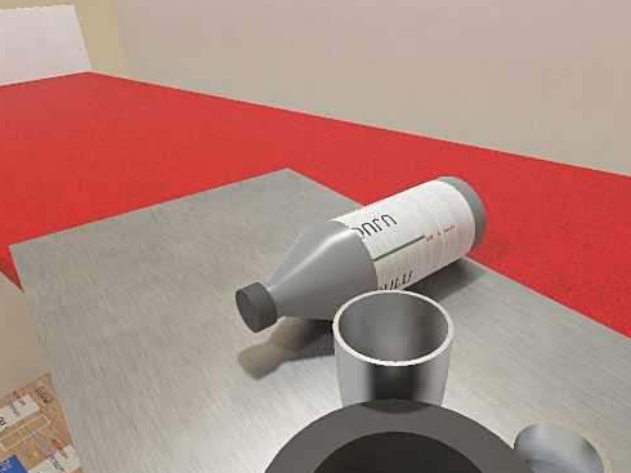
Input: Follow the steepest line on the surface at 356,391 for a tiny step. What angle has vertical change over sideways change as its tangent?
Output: ~88°
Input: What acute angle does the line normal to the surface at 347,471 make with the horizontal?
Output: ~0°
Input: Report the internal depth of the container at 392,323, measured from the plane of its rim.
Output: ~6 cm
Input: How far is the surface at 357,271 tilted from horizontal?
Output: ~63°
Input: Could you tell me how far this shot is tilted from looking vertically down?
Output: ~62°
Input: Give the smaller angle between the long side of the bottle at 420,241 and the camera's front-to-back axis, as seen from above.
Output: ~55°
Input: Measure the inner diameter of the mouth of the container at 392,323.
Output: ~5 cm
